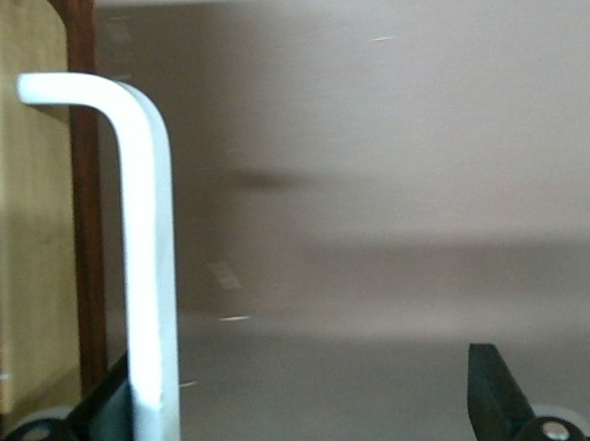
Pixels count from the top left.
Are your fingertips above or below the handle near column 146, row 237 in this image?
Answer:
below
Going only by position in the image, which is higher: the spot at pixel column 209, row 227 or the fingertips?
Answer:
the spot at pixel column 209, row 227
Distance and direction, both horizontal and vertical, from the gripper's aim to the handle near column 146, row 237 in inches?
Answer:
1.5 to the left / 1.9 up
